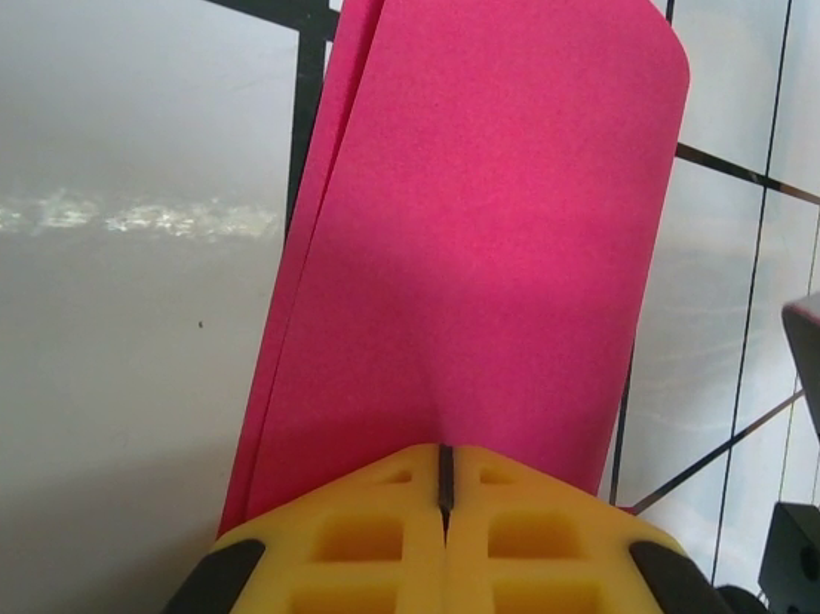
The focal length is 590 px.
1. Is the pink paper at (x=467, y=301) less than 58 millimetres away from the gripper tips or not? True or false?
true
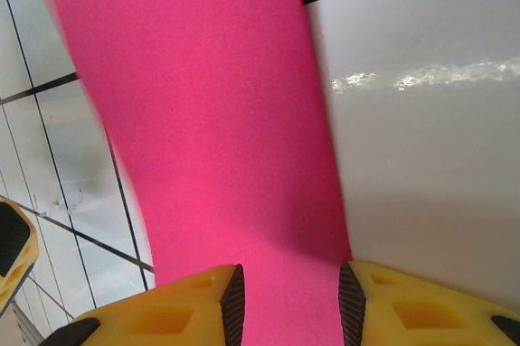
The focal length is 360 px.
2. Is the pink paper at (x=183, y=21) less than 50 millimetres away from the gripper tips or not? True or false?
false
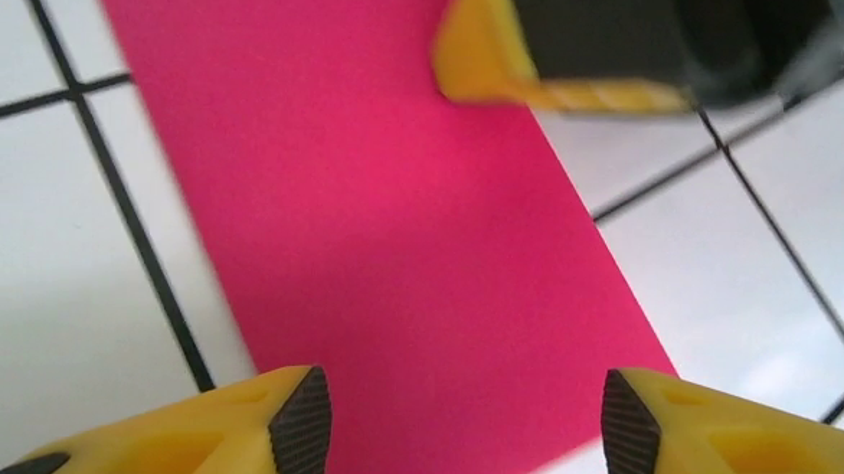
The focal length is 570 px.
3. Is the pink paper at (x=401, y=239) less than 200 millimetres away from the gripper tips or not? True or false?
true
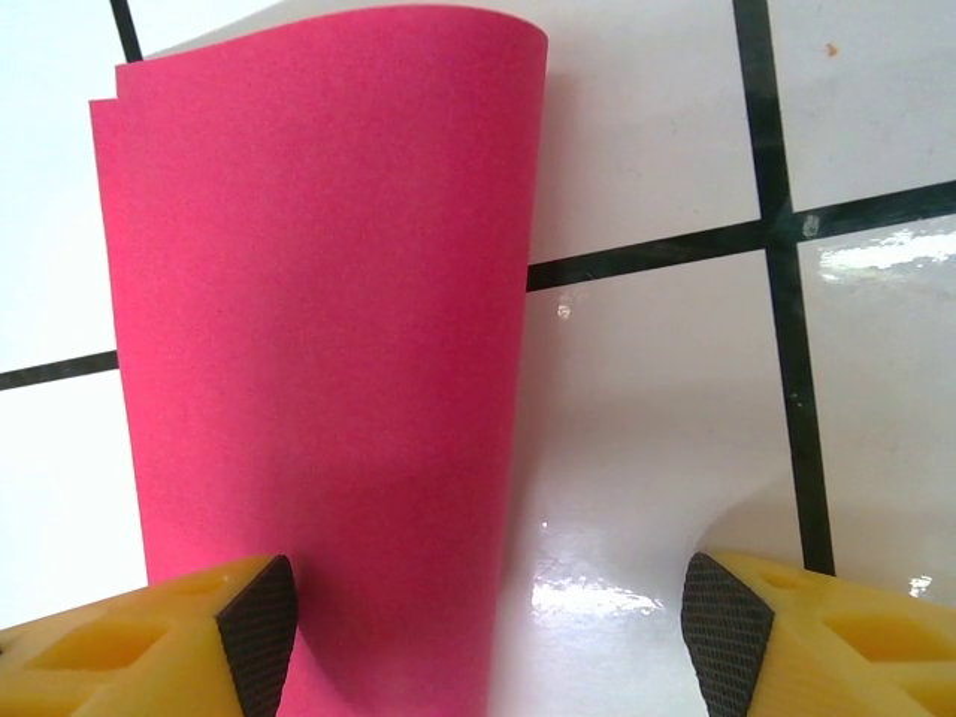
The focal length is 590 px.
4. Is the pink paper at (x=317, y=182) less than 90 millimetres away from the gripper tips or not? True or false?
true
